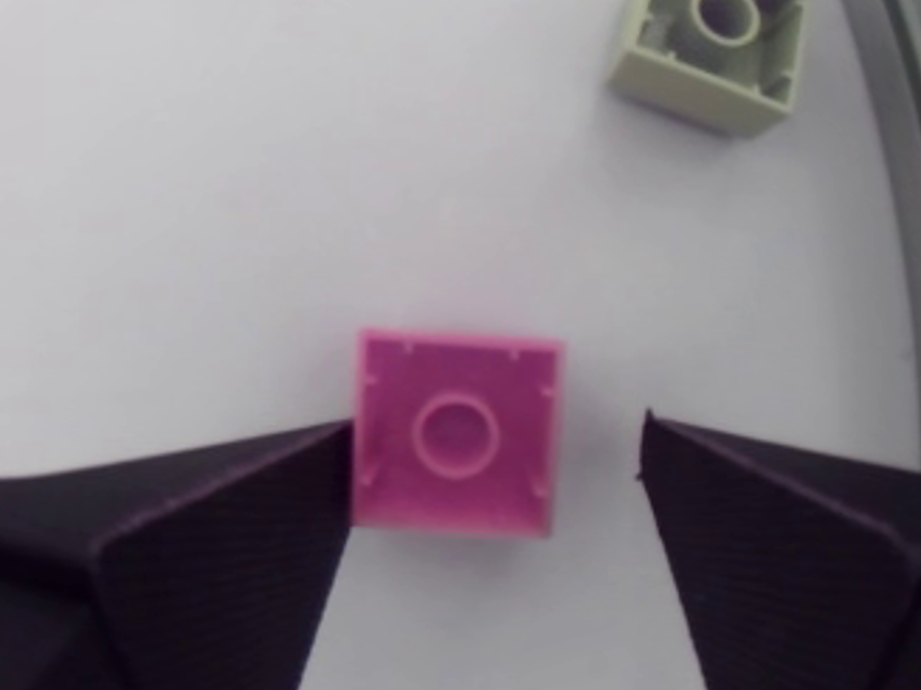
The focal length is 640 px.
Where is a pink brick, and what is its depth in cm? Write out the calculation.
Pixel: (457, 409)
Endpoints: (355, 427), (552, 439)
Span in pixels = sqrt((552 - 355)**2 + (439 - 427)**2) = 197 px
Real span ~ 3.2 cm
Distance from the camera = focal length * real span / span in pixels = 640 * 3.2 / 197 = 10.4 cm
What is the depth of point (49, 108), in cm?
11.7
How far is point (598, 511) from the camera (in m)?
0.118
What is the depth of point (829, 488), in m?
0.056
